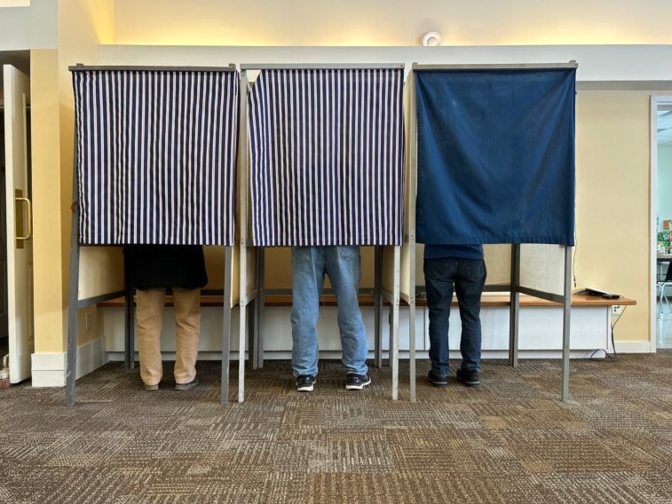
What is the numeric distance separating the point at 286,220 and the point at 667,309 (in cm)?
676

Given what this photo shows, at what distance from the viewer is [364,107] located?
94.2 inches

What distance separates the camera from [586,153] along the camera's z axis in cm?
372

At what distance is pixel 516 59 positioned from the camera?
348 centimetres

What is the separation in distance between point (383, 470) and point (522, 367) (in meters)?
1.93

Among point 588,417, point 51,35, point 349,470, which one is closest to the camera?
point 349,470

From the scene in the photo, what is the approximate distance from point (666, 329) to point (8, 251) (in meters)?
6.02

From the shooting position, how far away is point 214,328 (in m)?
3.31

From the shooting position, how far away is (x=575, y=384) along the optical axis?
9.18 feet

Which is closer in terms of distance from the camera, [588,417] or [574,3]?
[588,417]

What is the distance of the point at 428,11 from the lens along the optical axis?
3695 mm

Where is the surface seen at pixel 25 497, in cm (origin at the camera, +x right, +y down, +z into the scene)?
(-104, 82, 148)

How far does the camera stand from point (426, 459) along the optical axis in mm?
1748

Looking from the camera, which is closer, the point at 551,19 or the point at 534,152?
the point at 534,152

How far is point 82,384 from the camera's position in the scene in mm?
2735

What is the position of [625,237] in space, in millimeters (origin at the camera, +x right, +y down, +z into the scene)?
(2404, -121, 3745)

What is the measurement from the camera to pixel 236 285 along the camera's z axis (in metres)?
2.51

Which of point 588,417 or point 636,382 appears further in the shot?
point 636,382

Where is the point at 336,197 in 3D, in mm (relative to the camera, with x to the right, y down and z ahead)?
(0, -294, 2411)

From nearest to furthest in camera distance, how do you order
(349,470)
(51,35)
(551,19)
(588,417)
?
1. (349,470)
2. (588,417)
3. (51,35)
4. (551,19)

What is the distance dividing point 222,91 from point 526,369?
2.68 m

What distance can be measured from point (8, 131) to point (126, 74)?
0.92 m

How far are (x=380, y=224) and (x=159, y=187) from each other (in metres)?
1.20
